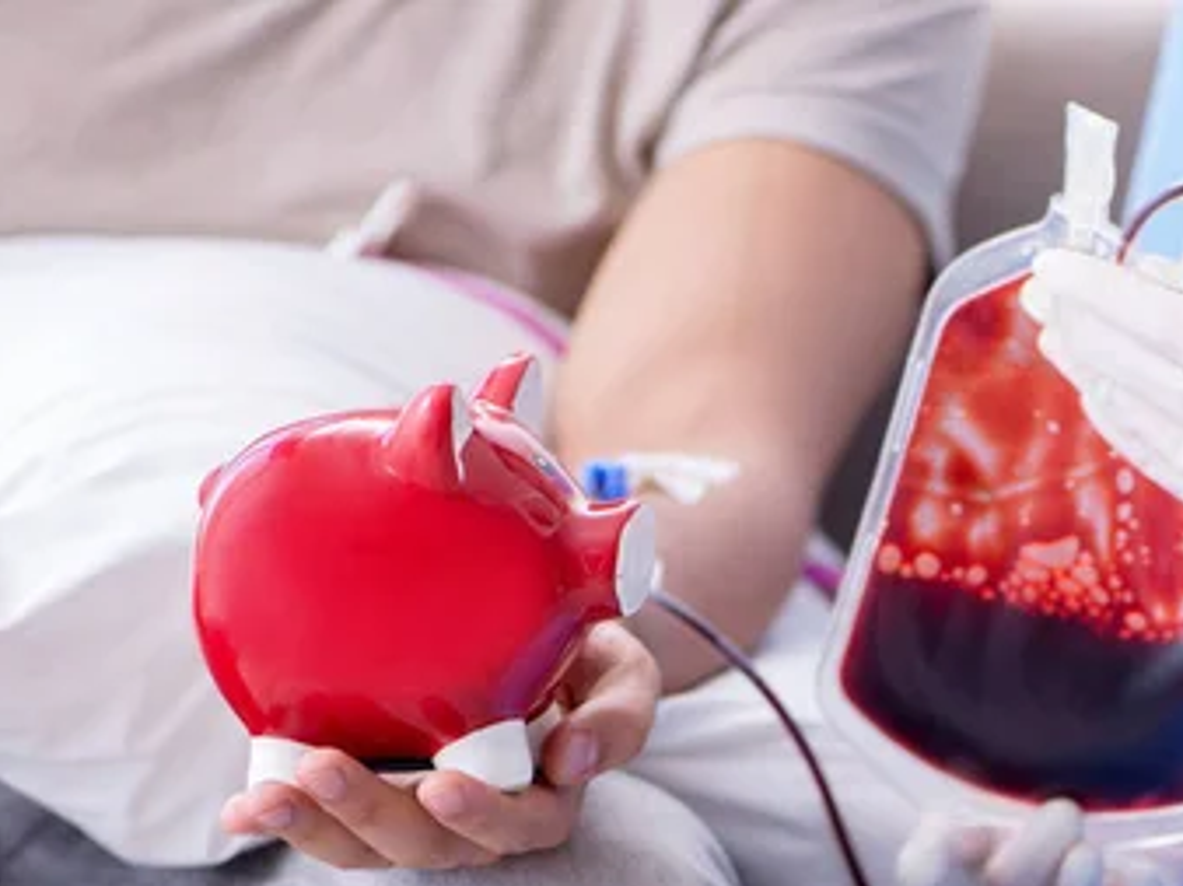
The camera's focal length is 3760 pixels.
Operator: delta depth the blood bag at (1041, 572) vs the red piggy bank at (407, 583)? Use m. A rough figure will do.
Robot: The blood bag at (1041, 572) is 0.18 metres farther back.
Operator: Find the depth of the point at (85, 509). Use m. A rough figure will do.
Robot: 1.17 metres.
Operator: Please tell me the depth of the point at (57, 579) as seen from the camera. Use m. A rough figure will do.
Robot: Roughly 1.15 metres.
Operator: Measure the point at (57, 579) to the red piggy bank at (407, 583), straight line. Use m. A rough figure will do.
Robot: 0.19 metres or so.
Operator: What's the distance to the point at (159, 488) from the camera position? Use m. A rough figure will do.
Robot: Estimated at 1.18 metres.
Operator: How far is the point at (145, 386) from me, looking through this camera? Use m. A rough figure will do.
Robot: Roughly 1.22 metres.
